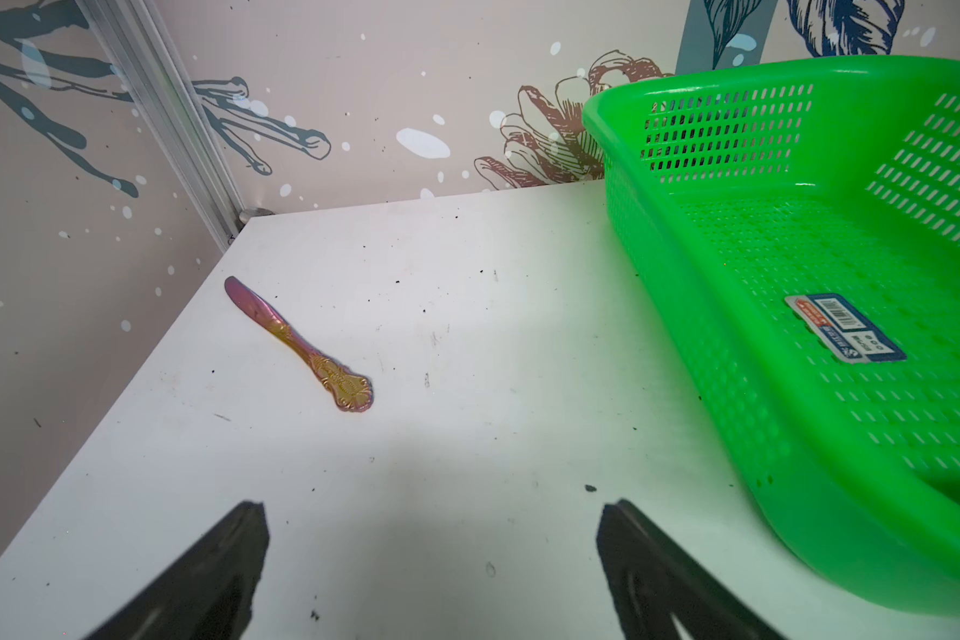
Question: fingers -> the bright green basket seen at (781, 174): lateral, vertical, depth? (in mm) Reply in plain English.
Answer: I'd say 324mm to the right, 39mm up and 292mm forward.

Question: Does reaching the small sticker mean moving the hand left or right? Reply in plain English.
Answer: Hmm, right.

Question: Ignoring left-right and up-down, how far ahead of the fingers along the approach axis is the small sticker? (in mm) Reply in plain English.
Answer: It's 143mm.

